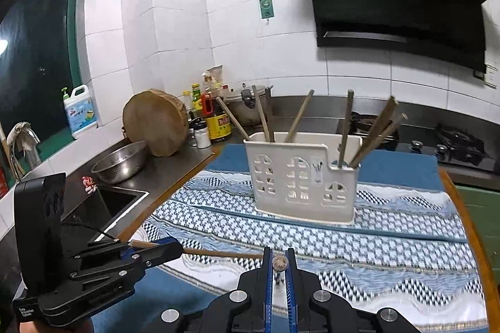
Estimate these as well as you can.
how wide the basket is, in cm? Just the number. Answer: 18.5
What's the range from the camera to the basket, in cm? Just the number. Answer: 35.5
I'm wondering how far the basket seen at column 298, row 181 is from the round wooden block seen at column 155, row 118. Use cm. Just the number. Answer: 72.4
